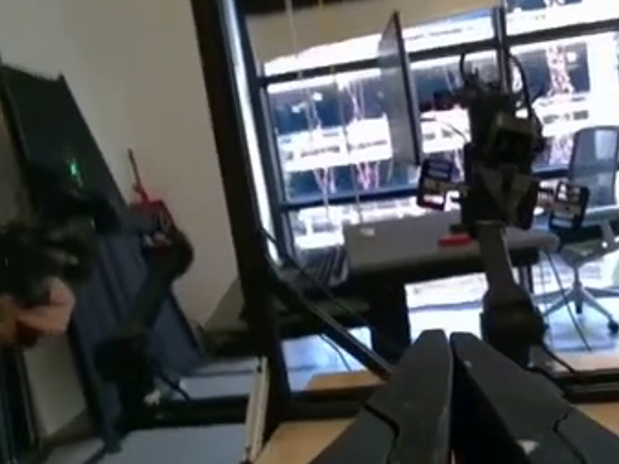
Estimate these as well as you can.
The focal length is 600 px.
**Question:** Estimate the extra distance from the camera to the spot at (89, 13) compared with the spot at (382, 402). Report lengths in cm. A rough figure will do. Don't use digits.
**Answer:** three hundred ninety-four centimetres

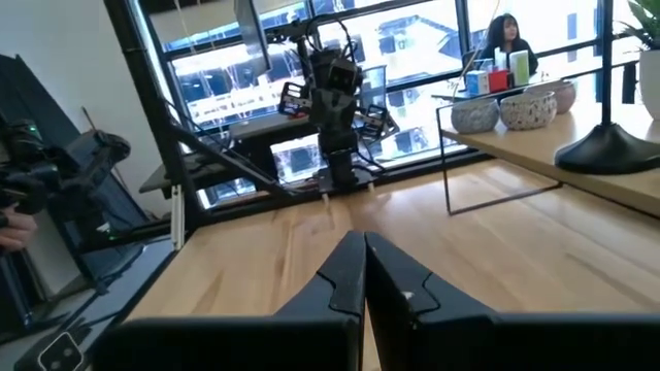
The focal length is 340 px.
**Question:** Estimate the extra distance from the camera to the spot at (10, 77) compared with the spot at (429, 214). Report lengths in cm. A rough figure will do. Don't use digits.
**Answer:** one hundred ninety-six centimetres

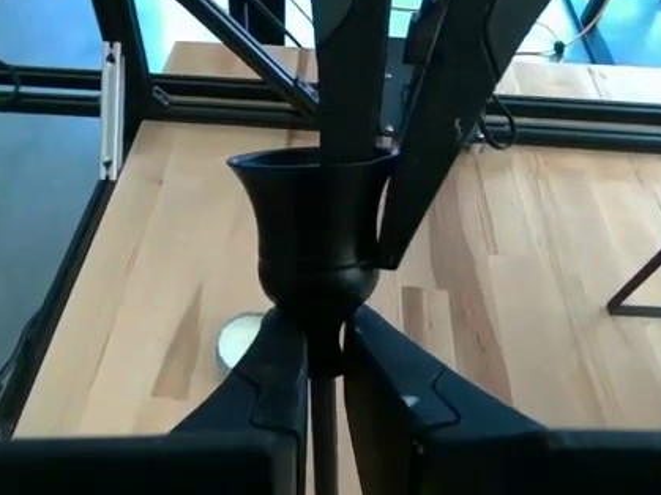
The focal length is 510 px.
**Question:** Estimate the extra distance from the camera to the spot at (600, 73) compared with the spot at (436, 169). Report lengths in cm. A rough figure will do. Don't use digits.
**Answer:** sixty-seven centimetres

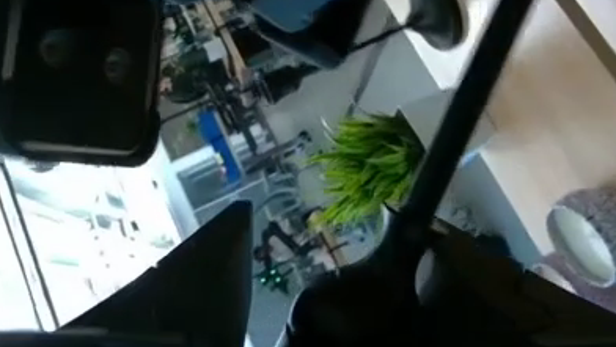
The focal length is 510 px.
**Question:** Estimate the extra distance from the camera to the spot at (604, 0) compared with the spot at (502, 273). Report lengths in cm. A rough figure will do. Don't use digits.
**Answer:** twenty-three centimetres

